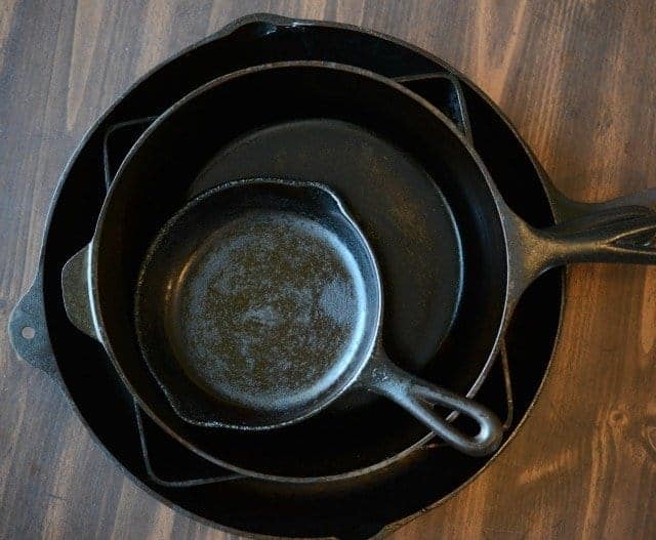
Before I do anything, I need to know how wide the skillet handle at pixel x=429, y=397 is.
2.4cm
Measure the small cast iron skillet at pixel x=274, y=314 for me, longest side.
28.3cm
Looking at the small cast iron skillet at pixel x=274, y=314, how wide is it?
18.3cm
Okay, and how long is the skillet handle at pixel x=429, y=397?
9.4cm
